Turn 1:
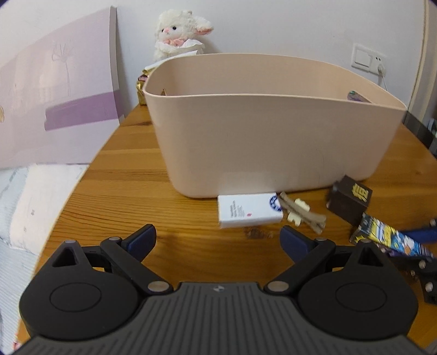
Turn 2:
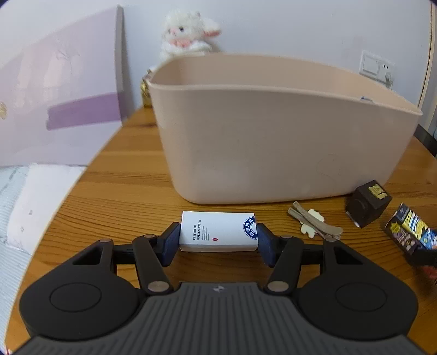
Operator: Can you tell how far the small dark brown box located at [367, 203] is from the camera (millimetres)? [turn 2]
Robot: about 155 millimeters
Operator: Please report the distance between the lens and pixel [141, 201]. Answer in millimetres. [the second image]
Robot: about 202 millimeters
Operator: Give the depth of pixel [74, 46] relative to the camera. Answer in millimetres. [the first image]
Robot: about 424 millimeters
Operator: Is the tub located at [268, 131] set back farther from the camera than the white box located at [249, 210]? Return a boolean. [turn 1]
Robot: false
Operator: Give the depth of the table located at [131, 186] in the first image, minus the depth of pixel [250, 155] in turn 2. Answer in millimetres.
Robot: 89 millimeters
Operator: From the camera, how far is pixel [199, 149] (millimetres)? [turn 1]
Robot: about 158 millimeters
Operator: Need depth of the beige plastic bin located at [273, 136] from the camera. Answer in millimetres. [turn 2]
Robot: about 131 millimeters
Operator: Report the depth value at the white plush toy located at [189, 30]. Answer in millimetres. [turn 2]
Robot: about 399 millimeters
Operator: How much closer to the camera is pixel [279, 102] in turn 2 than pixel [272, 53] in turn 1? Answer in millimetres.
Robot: 412 millimeters
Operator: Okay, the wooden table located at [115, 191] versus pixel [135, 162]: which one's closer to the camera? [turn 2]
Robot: the wooden table located at [115, 191]
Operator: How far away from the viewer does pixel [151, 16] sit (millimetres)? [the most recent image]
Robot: about 438 millimeters
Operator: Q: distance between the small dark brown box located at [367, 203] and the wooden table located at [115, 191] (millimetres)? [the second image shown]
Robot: about 267 millimeters
